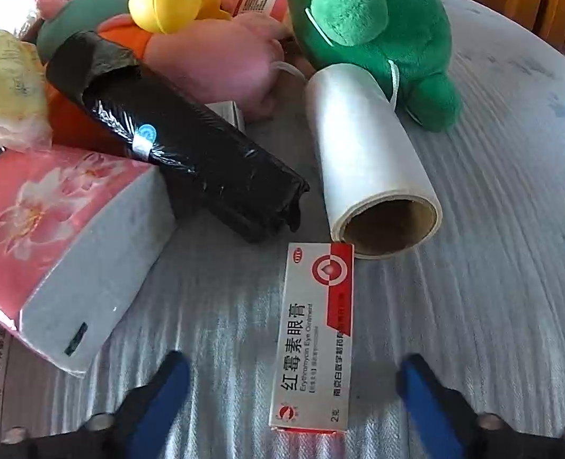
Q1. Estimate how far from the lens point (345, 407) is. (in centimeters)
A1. 9.3 cm.

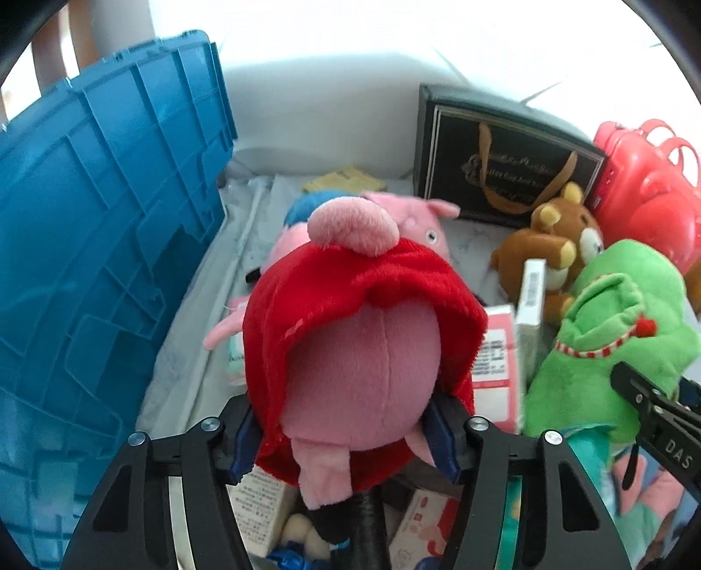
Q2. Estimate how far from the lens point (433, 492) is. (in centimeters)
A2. 13.5 cm.

